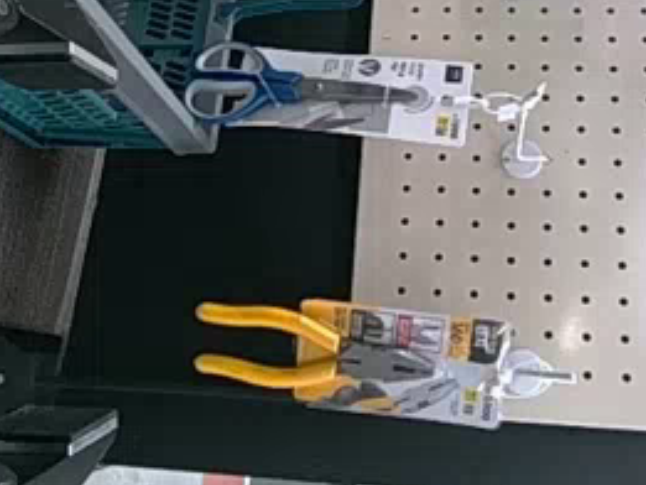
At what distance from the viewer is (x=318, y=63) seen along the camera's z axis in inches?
15.97

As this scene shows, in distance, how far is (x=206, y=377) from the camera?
18.66 inches

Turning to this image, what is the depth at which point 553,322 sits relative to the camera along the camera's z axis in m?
0.408

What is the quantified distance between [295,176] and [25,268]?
0.787 feet

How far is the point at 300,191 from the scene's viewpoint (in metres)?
0.496

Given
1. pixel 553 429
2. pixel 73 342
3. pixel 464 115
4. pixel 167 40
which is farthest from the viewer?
pixel 73 342

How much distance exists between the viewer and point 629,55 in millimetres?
448

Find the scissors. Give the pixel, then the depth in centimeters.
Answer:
[303,85], 39.2 centimeters

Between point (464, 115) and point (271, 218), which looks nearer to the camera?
point (464, 115)

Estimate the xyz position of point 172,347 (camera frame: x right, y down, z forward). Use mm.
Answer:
(-133, 93, 486)

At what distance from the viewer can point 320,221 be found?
0.486m

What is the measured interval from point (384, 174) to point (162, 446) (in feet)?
0.988

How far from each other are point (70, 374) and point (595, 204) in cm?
48.0

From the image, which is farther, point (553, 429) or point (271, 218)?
point (271, 218)

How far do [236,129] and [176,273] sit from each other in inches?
5.80

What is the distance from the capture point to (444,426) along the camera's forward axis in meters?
0.429

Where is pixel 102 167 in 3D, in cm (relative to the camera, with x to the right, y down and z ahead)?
(-21.6, -7.4, 54.4)

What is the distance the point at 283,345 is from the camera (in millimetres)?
464
